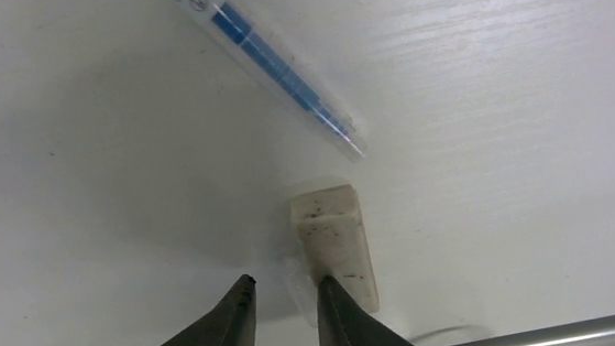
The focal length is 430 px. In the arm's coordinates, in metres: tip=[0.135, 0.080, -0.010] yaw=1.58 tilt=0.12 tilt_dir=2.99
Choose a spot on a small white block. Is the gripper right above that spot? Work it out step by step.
Small white block: pixel (336, 238)
Going straight down, the gripper lands at: (285, 263)
Offset right in the image ≈ 0.016 m
Offset up in the image ≈ 0.024 m
Image right, in the arm's axes = (cos(yaw), sin(yaw)) = (cos(1.58), sin(1.58)) = (-0.009, 1.000)
Image up, in the arm's axes = (-sin(yaw), cos(yaw)) = (-1.000, -0.009)
Move = offset right × image right + offset up × image up = 0.016 × (-0.009, 1.000) + 0.024 × (-1.000, -0.009) = (-0.024, 0.016) m
Target = tip + move = (0.135, 0.080) + (-0.024, 0.016) = (0.111, 0.096) m
Length of the move = √((-0.024)² + 0.016²) = 0.029 m
Lined up (within 0.02 m)? 0.029 ≥ 0.02, so no
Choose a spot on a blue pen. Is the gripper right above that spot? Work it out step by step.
Blue pen: pixel (275, 65)
Going straight down, the gripper lands at: (285, 263)
Offset right in the image ≈ 0.000 m
Offset up in the image ≈ 0.075 m
Image right, in the arm's axes = (cos(yaw), sin(yaw)) = (cos(1.58), sin(1.58)) = (-0.009, 1.000)
Image up, in the arm's axes = (-sin(yaw), cos(yaw)) = (-1.000, -0.009)
Move = offset right × image right + offset up × image up = 0.000 × (-0.009, 1.000) + 0.075 × (-1.000, -0.009) = (-0.075, -0.001) m
Target = tip + move = (0.135, 0.080) + (-0.075, -0.001) = (0.060, 0.079) m
Length of the move = √((-0.075)² + (-0.001)²) = 0.075 m
Lined up (within 0.02 m)? 0.075 ≥ 0.02, so no
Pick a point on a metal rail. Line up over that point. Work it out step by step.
Metal rail: pixel (550, 337)
Going straight down, the gripper lands at: (285, 263)
Offset right in the image ≈ 0.119 m
Offset up in the image ≈ -0.055 m
Image right, in the arm's axes = (cos(yaw), sin(yaw)) = (cos(1.58), sin(1.58)) = (-0.009, 1.000)
Image up, in the arm's axes = (-sin(yaw), cos(yaw)) = (-1.000, -0.009)
Move = offset right × image right + offset up × image up = 0.119 × (-0.009, 1.000) + (-0.055) × (-1.000, -0.009) = (0.054, 0.119) m
Target = tip + move = (0.135, 0.080) + (0.054, 0.119) = (0.189, 0.199) m
Length of the move = √(0.054² + 0.119²) = 0.131 m
Lined up before the move (within 0.02 m)? 0.131 ≥ 0.02, so no
